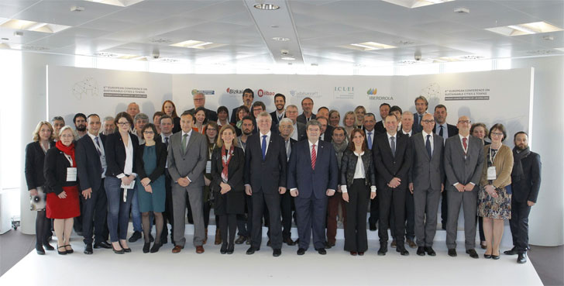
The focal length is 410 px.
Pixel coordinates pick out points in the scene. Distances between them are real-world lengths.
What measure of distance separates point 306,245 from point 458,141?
2385mm

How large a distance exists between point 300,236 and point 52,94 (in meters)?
4.93

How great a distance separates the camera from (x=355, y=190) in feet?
16.9

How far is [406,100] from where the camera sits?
7582mm

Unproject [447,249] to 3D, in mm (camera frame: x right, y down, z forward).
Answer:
(2283, 1465, 5621)

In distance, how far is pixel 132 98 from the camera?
25.0 feet

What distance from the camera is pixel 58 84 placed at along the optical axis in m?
7.02

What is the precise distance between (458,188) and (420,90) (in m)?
2.74

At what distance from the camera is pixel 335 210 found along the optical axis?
18.1 feet

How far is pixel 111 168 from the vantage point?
507cm

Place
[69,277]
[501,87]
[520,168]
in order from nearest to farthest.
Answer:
[69,277] → [520,168] → [501,87]

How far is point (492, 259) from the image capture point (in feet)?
17.3

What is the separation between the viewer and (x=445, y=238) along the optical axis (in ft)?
19.2

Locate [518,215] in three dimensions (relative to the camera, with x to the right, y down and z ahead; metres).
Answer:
(3.21, 0.99, 5.53)

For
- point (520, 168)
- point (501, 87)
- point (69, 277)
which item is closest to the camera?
point (69, 277)

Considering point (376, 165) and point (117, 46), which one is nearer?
point (376, 165)

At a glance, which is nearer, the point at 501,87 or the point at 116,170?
the point at 116,170

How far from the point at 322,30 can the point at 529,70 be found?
3467 millimetres

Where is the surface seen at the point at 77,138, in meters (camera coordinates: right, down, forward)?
(-3.17, -0.07, 6.32)

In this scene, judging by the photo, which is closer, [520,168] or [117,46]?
[520,168]

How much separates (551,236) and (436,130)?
9.47 feet

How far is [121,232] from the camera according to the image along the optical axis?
17.4ft

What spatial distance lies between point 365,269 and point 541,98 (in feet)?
15.9
